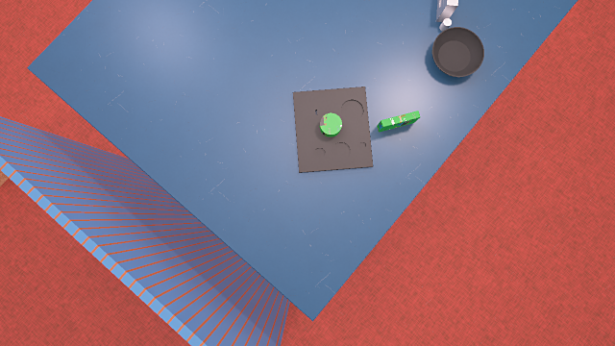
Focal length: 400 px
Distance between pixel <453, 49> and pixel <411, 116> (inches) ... 9
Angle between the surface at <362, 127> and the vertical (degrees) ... 90
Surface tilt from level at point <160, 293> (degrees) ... 90
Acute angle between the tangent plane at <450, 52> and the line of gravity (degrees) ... 90
